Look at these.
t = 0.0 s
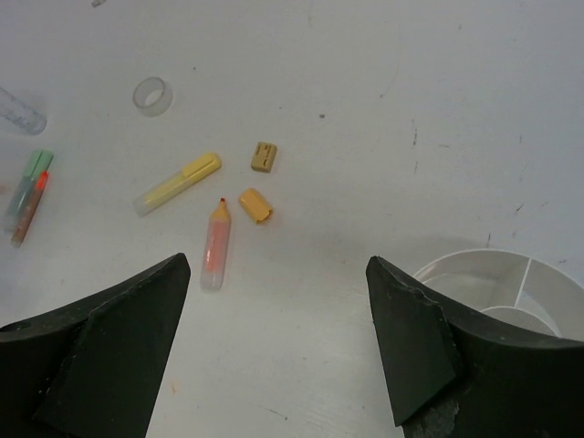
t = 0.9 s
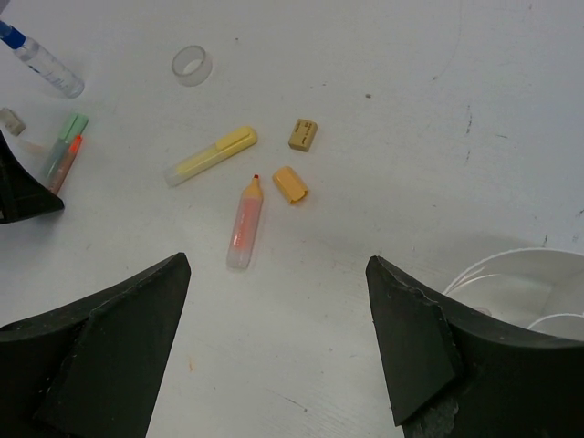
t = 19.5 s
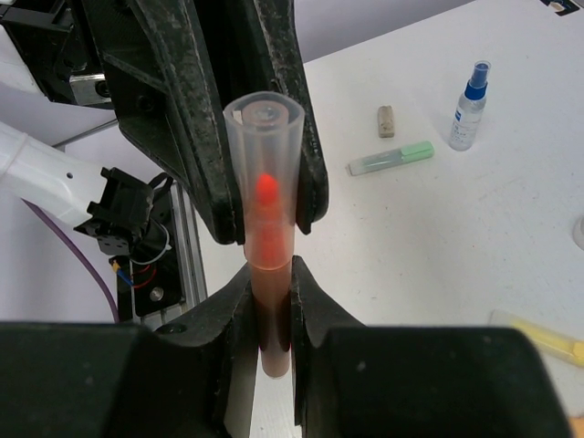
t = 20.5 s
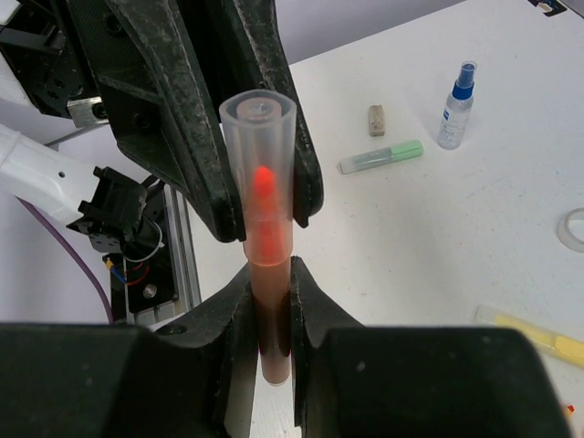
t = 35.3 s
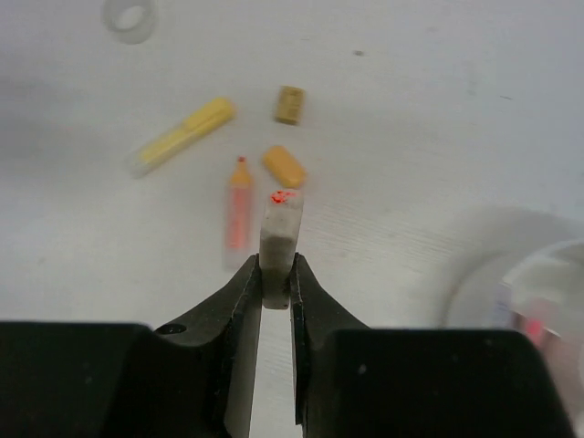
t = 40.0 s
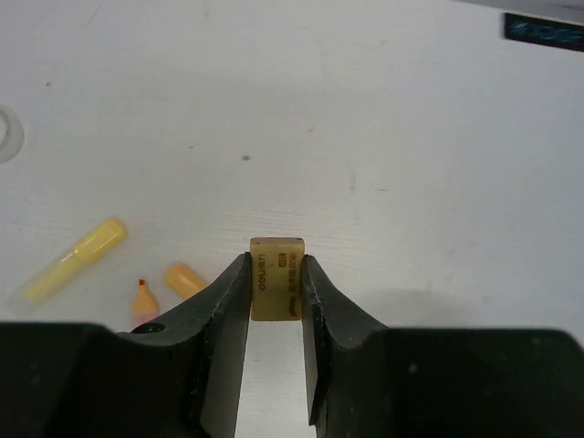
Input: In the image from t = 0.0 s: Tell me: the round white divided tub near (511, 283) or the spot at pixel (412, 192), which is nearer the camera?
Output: The round white divided tub near (511, 283).
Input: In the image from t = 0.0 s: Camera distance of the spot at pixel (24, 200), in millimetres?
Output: 478 mm.
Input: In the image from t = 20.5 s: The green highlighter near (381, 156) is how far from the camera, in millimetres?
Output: 512 mm.
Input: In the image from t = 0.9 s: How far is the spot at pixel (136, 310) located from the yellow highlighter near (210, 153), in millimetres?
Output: 334 mm.
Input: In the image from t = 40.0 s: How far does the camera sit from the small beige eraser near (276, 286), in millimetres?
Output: 143 mm.
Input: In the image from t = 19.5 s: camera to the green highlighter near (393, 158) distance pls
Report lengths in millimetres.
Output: 503 mm.
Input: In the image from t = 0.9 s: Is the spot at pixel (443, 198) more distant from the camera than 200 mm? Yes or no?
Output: Yes.
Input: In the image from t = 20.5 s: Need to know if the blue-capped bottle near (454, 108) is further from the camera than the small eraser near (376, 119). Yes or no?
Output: No.
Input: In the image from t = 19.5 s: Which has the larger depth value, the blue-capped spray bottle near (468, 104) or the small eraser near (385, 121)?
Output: The small eraser.
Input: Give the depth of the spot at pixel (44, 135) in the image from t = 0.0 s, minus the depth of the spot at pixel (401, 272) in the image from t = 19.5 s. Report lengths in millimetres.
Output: 87 mm.
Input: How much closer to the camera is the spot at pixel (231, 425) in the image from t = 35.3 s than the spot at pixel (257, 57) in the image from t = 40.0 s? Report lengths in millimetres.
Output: 290 mm.
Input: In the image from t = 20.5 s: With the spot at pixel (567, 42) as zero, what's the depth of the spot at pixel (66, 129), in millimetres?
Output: 123 mm.
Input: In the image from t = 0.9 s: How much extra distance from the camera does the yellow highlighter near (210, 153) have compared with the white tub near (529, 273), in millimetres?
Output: 146 mm.
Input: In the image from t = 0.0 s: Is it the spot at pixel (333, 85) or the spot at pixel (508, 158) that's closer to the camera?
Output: The spot at pixel (508, 158).
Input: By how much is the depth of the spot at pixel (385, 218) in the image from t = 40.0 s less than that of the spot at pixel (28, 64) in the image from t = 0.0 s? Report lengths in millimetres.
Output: 219 mm.
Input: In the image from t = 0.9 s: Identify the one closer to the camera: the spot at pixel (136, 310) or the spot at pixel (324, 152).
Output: The spot at pixel (136, 310).
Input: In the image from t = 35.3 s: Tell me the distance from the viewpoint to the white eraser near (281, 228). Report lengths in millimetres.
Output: 112 mm.
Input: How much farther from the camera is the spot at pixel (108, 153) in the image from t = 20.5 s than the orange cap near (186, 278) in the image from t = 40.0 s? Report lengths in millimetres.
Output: 323 mm.
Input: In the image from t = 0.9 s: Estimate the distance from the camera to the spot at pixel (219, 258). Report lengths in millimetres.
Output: 382 mm.
